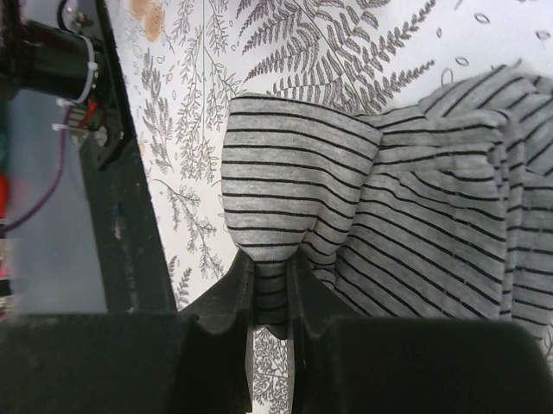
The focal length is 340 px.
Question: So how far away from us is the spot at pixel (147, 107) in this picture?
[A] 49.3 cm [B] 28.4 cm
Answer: B

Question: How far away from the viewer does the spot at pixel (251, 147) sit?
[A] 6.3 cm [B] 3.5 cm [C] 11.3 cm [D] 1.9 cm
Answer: C

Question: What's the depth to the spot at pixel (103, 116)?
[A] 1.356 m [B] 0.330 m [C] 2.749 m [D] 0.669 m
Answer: B

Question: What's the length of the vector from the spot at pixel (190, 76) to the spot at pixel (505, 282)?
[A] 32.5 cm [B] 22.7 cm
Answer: B

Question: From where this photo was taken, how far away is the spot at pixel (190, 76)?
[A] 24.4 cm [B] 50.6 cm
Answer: A

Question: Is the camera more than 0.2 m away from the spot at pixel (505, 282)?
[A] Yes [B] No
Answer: B

